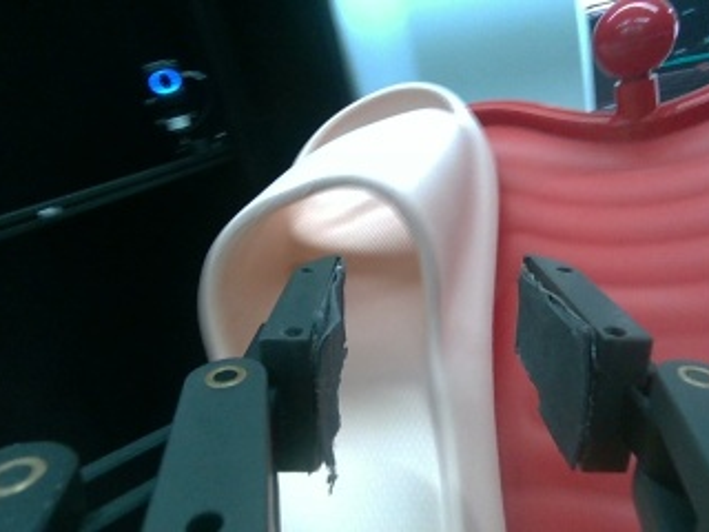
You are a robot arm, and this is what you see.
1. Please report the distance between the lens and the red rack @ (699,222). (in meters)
0.171 meters
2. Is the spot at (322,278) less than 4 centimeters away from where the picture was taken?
no
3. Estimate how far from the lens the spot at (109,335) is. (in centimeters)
113.5 centimeters
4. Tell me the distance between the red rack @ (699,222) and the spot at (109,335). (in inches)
47.0 inches
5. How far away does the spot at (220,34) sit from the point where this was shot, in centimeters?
111.8 centimeters
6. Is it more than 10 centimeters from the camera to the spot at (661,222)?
yes
